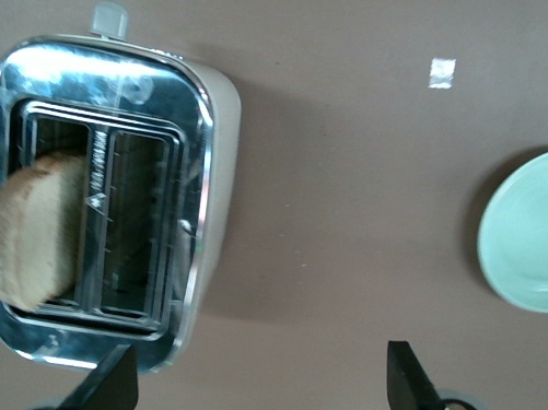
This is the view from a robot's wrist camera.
If you had to point to where the toaster isn't, would you point left or right of centre?
1: left 2: right
Answer:
2
Should someone push the toaster leftward, as the camera sees it, to bring it within the gripper's reach?
1: yes 2: no
Answer:
2
